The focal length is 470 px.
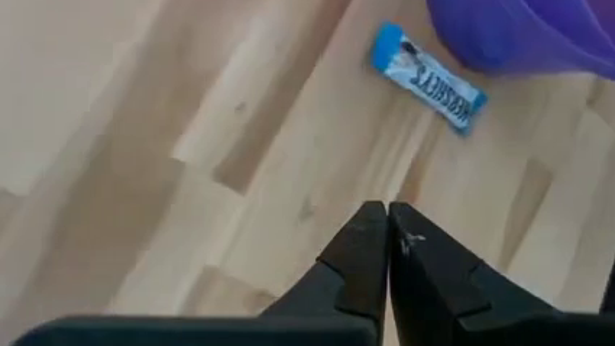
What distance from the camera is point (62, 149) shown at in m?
0.227

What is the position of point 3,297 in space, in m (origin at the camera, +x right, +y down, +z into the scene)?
(-0.133, 0.054, 0.220)

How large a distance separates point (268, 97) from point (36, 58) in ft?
0.365

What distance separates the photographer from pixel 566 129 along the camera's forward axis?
0.361 m

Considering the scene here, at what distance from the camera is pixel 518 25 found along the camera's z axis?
0.790 feet

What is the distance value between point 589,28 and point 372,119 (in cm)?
13.0

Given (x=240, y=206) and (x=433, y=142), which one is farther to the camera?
(x=433, y=142)

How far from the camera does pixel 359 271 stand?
71 millimetres

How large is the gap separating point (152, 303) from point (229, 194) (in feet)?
0.213

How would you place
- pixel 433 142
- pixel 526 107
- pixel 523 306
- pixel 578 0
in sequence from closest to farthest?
1. pixel 523 306
2. pixel 578 0
3. pixel 433 142
4. pixel 526 107

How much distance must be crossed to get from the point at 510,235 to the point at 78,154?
284 millimetres

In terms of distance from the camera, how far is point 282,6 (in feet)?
0.878

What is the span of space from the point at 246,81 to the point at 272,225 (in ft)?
0.266

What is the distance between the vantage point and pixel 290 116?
270 millimetres

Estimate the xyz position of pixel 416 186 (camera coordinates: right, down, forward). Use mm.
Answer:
(71, 8, 304)

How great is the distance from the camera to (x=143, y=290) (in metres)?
0.243

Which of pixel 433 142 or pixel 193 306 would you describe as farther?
pixel 433 142

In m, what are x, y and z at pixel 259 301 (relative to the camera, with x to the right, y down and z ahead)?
(-0.026, 0.070, 0.265)

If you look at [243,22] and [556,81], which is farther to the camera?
[556,81]

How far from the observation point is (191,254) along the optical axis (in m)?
0.251

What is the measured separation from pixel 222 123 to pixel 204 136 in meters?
0.012

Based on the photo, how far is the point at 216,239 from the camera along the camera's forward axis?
0.256 meters

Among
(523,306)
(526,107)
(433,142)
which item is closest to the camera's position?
(523,306)
